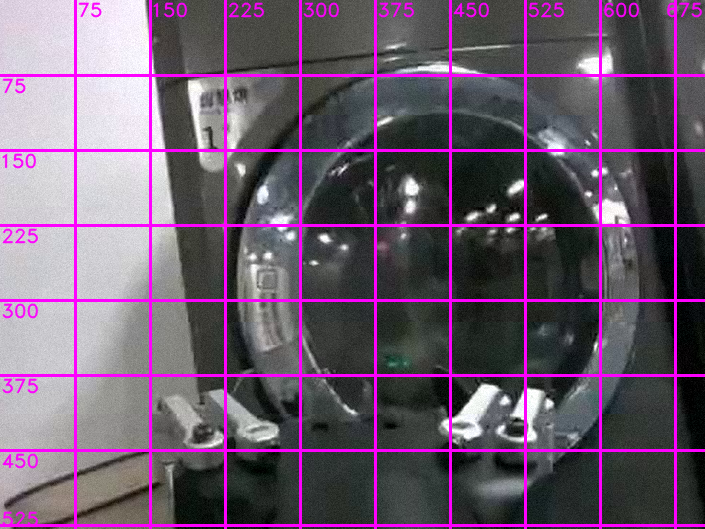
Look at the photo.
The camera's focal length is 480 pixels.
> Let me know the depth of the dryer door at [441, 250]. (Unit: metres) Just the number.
0.71
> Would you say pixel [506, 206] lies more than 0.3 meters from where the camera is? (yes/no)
yes
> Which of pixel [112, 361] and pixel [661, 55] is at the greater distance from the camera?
pixel [112, 361]
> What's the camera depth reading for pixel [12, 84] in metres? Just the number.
1.39
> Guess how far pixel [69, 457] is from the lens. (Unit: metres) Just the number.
1.37
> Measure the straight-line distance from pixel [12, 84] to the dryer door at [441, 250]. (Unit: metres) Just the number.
1.47
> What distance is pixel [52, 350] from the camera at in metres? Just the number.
1.37
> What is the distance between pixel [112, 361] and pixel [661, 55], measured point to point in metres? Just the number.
1.51
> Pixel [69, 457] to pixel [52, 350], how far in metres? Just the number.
0.33
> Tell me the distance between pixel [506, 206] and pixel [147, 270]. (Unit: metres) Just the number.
1.15
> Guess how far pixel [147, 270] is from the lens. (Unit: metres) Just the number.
1.45
